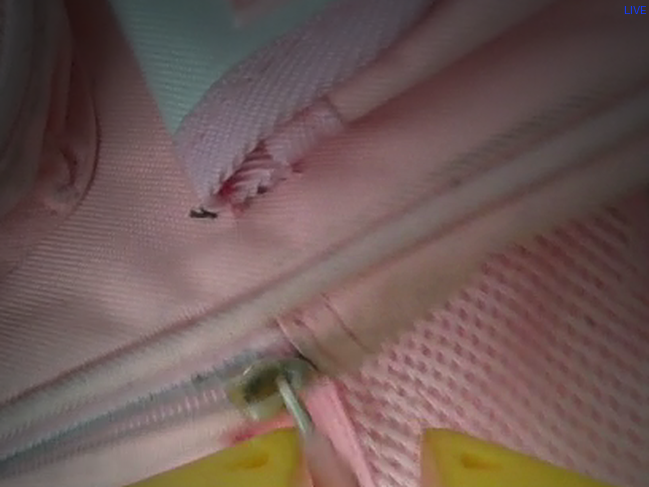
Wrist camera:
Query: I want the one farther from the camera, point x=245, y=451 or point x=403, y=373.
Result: Point x=403, y=373 is more distant.
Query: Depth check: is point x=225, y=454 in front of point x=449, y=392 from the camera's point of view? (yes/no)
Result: yes
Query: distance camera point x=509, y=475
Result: About 7.5 centimeters.
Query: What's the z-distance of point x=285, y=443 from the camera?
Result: 8.5 centimeters.
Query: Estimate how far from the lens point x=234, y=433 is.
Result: Roughly 13.6 centimeters from the viewpoint.
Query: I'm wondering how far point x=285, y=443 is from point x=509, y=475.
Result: It's about 2.9 centimeters.
